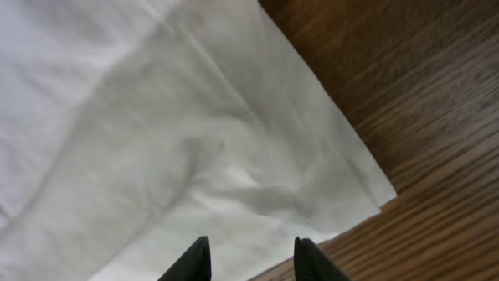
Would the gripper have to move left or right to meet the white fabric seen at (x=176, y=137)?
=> Left, that's it.
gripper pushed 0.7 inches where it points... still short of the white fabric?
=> Yes.
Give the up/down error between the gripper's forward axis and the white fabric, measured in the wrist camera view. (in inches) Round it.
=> Around 1 inch up, I think.
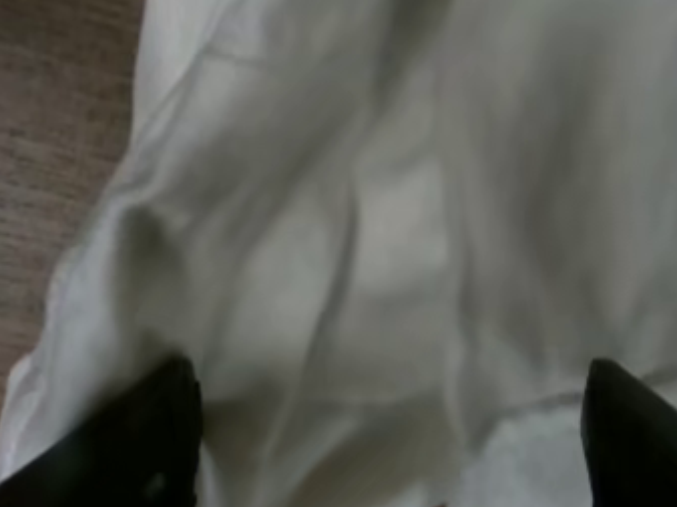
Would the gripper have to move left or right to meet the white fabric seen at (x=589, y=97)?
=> Right, that's it.
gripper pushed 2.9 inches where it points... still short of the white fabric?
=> No.
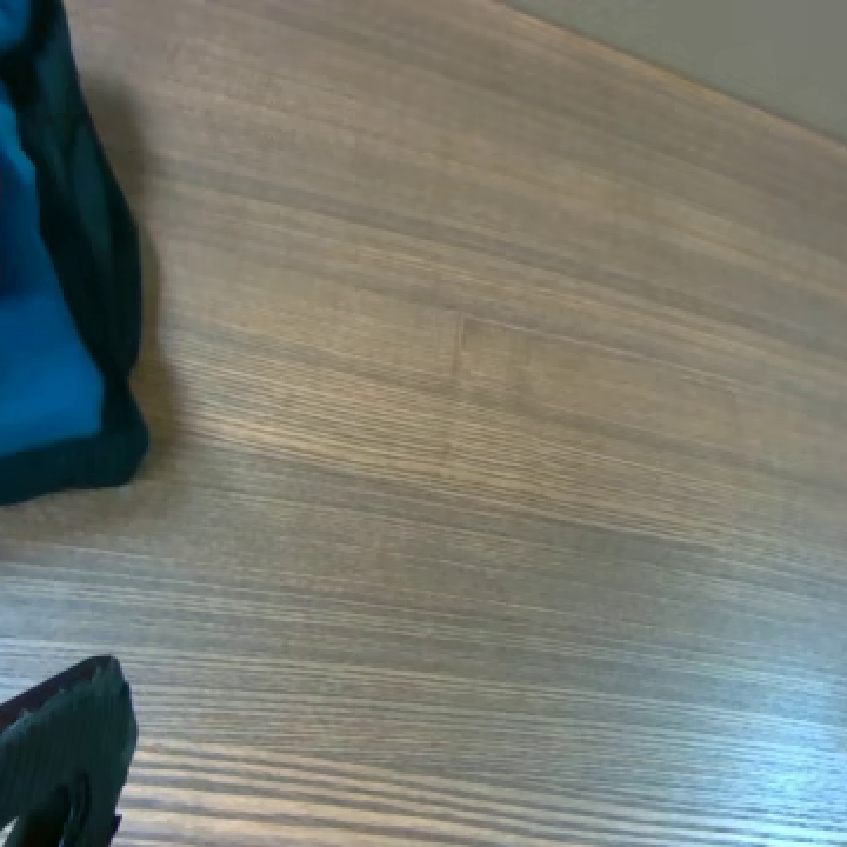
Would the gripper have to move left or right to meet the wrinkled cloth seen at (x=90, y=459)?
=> Left, that's it.
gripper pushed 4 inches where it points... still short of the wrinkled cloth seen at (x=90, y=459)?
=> Yes.
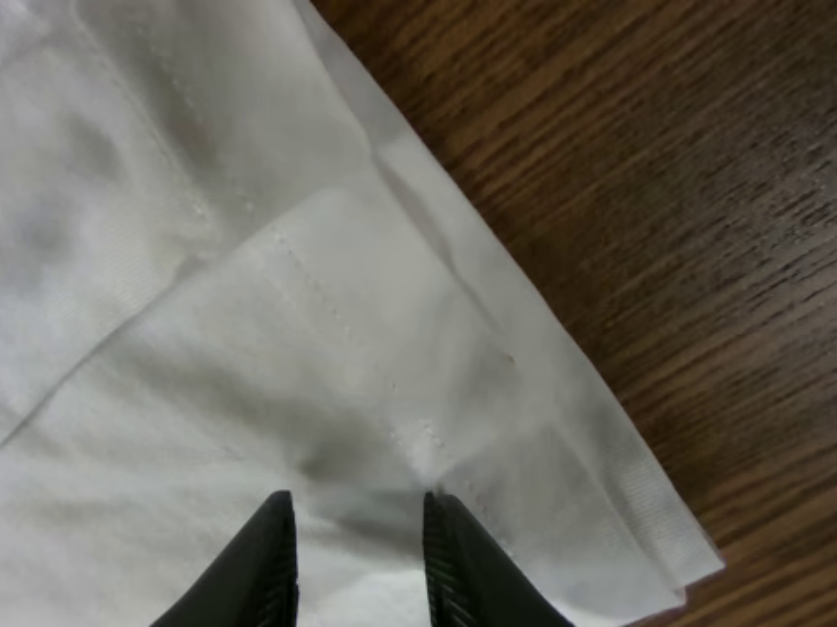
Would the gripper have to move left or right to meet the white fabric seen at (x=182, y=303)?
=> Left, that's it.
